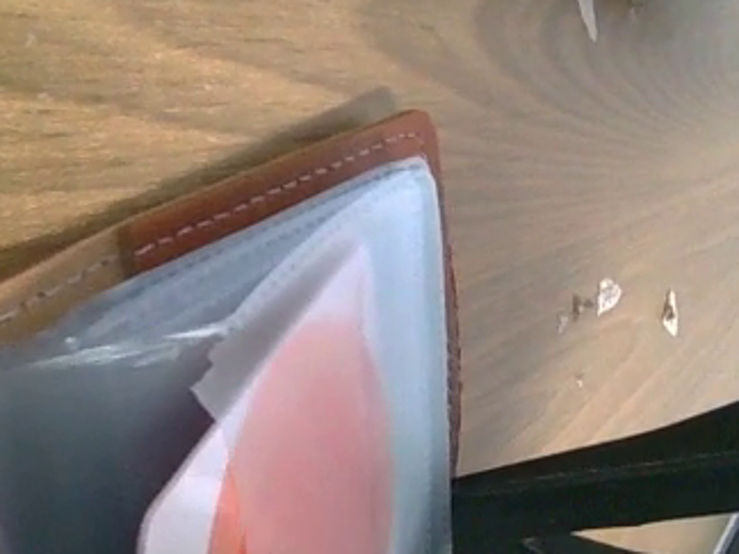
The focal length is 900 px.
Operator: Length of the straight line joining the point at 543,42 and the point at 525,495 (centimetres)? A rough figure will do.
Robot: around 9cm
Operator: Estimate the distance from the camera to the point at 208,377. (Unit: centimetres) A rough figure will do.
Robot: around 9cm
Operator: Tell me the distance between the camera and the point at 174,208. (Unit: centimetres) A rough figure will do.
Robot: around 9cm
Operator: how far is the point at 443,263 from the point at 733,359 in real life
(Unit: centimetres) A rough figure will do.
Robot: around 29cm
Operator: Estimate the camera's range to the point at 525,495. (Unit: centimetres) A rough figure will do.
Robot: around 13cm
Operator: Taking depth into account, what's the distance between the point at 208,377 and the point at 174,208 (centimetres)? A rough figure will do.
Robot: around 2cm
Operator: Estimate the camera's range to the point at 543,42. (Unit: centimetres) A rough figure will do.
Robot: around 18cm
